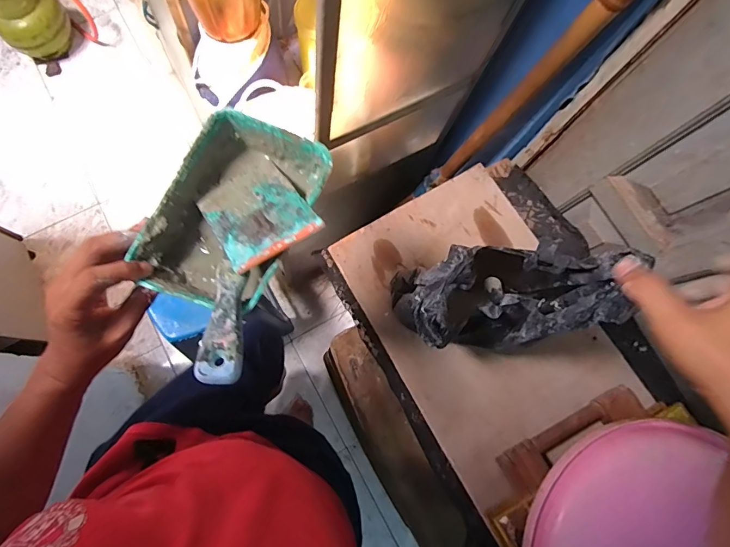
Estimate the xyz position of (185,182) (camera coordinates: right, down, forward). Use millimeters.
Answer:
(-153, -77, 333)

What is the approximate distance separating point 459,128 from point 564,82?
291 millimetres

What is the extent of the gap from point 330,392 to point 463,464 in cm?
79.5

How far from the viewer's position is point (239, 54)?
2.274 ft

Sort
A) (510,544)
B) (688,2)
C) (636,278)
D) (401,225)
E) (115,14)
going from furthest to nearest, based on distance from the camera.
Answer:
(115,14) > (401,225) > (510,544) > (688,2) > (636,278)

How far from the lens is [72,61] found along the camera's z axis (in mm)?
1547

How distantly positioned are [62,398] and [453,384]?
51.8 centimetres

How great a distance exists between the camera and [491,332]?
1.888 feet

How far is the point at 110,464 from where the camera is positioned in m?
0.479

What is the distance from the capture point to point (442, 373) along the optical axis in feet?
2.168

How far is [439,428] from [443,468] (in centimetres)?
5.9

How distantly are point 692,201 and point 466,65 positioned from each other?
357 millimetres

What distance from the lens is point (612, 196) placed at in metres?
0.658

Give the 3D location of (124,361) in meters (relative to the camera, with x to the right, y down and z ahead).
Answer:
(-0.823, 0.300, 1.315)

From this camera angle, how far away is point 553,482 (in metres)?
0.568

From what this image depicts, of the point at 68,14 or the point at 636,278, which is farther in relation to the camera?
the point at 68,14

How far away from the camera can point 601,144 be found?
0.625 meters

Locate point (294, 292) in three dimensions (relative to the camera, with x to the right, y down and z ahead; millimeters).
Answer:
(-255, 69, 1434)

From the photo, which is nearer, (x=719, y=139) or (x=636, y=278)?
(x=636, y=278)

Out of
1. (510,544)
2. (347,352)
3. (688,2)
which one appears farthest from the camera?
(347,352)

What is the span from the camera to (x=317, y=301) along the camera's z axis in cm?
144.3

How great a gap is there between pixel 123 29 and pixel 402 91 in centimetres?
163.4

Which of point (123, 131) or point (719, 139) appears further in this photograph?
point (123, 131)
